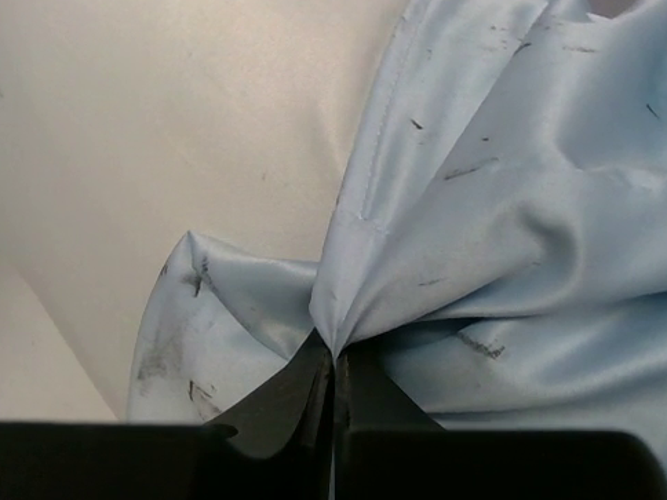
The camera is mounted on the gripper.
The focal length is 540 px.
The surface at x=10, y=332 vs the pillowcase seen at x=542, y=252: is the first one farther from the camera?
yes
Which one's nearer, the surface at x=416, y=364 or the surface at x=637, y=455?
the surface at x=637, y=455
How much more distant from the viewpoint is the surface at x=35, y=408 than the surface at x=529, y=331?
about 25.5 cm
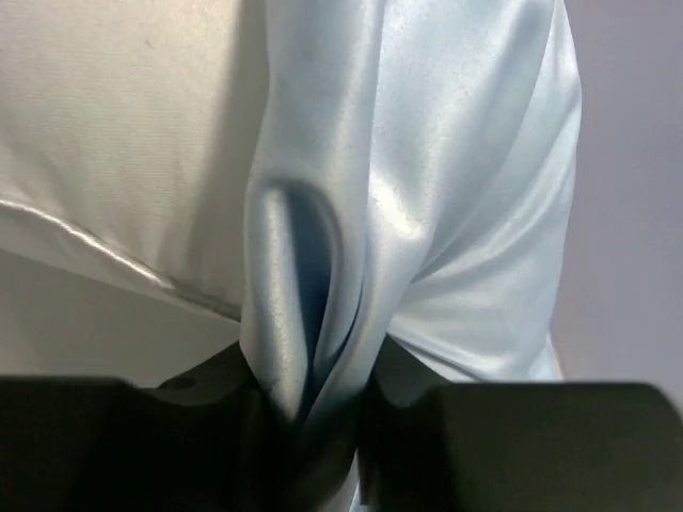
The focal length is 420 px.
The surface at x=594, y=396 vs the surface at x=268, y=366: is the first one farther from the camera?
no
Which one's nearer, the surface at x=596, y=234 or the pillowcase seen at x=320, y=267?
the pillowcase seen at x=320, y=267
How much more distant from the viewpoint is the surface at x=634, y=329 than the surface at x=18, y=352?
about 23.1 cm
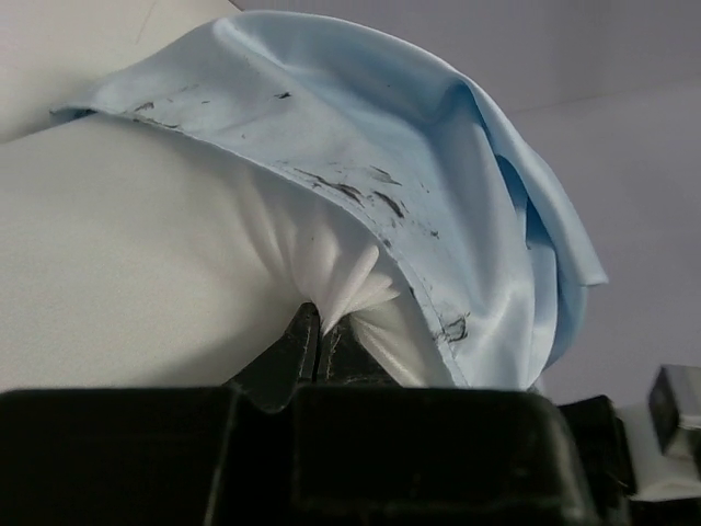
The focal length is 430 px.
The surface at x=204, y=504 vs the surface at x=581, y=443: is the first one farther from the camera?
no
Which one's nearer, the surface at x=298, y=317 or the surface at x=91, y=65?
the surface at x=298, y=317
How much more distant from the viewpoint is the surface at x=669, y=378 than the surface at x=405, y=332?
about 10.7 cm
